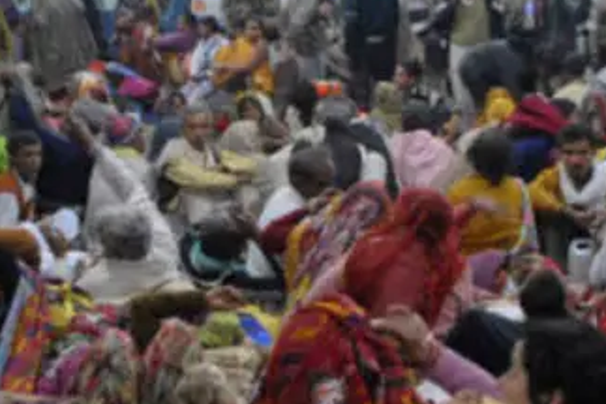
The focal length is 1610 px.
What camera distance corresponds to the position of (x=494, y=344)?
4.77m

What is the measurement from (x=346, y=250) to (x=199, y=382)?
975 mm

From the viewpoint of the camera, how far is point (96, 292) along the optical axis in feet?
18.4

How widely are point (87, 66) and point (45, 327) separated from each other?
8.77 meters

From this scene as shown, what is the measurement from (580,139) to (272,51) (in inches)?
235

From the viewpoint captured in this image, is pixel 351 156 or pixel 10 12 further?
pixel 10 12

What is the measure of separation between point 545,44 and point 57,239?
6880 mm

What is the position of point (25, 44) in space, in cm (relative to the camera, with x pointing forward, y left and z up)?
(1420, 246, 139)

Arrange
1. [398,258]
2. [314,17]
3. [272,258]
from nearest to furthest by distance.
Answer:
[398,258], [272,258], [314,17]

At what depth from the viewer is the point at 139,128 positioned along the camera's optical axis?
32.3 feet

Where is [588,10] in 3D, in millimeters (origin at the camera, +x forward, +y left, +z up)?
(13291, -2349, 1577)

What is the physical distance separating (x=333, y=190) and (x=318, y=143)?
1116 mm

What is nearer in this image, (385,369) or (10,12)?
(385,369)

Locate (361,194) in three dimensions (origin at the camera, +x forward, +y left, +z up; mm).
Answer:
(5292, -191, 25)

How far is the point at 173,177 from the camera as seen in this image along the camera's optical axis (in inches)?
300

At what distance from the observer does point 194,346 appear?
4372 millimetres

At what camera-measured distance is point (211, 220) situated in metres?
6.37

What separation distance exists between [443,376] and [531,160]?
4.70 m

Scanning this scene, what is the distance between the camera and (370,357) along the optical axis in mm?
3149

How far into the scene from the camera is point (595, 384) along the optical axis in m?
2.35

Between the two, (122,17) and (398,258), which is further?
(122,17)

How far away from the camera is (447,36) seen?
1304 cm

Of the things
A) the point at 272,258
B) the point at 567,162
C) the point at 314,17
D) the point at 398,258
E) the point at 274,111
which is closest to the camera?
the point at 398,258
